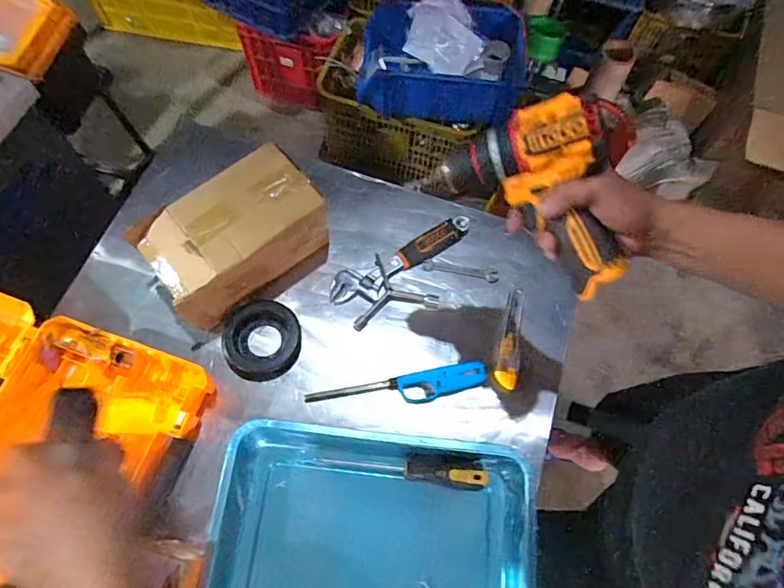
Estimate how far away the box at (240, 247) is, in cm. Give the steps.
Edges: (161, 284), (312, 183)
Actual size across the line of sight ≈ 26.0 cm
Apparent size = sqrt((312 - 161)^2 + (284 - 183)^2) = 182 px
Focal length ≈ 470 px
Depth = focal length * actual size / apparent size = 470 * 26.0 / 182 = 67.1 cm
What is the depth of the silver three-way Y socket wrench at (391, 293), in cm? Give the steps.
Edges: (353, 329), (438, 297)
Actual size across the line of sight ≈ 13.8 cm
Apparent size = sqrt((438 - 353)^2 + (329 - 297)^2) = 91 px
Depth = focal length * actual size / apparent size = 470 * 13.8 / 91 = 71.3 cm
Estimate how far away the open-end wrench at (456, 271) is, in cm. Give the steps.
Edges: (423, 263), (498, 277)
Actual size across the line of sight ≈ 12.2 cm
Apparent size = sqrt((498 - 423)^2 + (277 - 263)^2) = 76 px
Depth = focal length * actual size / apparent size = 470 * 12.2 / 76 = 75.4 cm
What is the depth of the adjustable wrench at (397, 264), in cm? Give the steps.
Edges: (328, 297), (469, 229)
Actual size across the line of sight ≈ 24.7 cm
Apparent size = sqrt((469 - 328)^2 + (297 - 229)^2) = 157 px
Depth = focal length * actual size / apparent size = 470 * 24.7 / 157 = 73.9 cm
